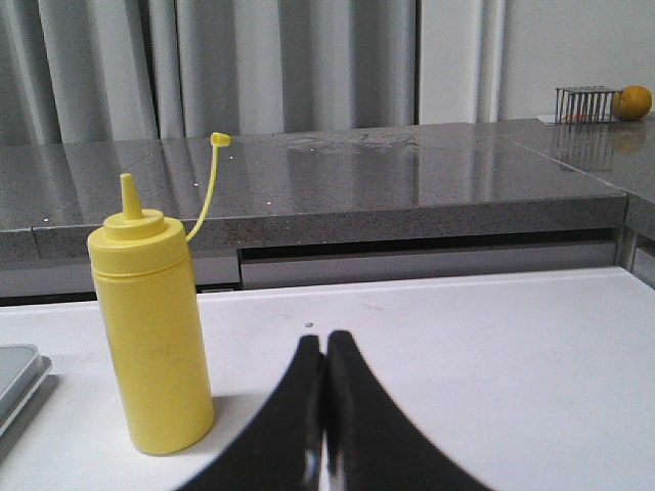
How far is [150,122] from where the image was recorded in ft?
3.805

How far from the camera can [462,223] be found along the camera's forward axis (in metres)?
0.585

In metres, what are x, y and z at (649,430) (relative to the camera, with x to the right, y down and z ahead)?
(0.233, 0.141, 0.363)

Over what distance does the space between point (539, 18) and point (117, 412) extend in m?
1.105

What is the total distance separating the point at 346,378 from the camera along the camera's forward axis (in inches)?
3.59

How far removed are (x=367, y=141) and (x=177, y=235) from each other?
2.297 feet

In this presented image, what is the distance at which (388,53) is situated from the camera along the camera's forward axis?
113.9 centimetres

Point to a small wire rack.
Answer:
(585, 105)

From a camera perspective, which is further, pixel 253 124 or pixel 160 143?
pixel 253 124

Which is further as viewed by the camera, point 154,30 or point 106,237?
point 154,30

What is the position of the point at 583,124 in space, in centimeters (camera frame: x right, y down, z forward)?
(52.2, -22.0, 102.3)

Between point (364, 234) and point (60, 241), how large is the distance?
347 mm

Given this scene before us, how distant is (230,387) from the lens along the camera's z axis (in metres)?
0.438

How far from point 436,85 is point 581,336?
0.784 meters

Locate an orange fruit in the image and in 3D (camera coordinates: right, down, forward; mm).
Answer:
(635,100), at (617, -265, 1010)

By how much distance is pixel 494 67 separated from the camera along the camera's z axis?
3.614 feet

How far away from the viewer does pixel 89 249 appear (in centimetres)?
32.4

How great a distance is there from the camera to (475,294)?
572 millimetres

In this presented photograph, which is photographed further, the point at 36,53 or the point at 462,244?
the point at 36,53

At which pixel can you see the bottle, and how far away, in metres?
(151,331), 0.332 metres
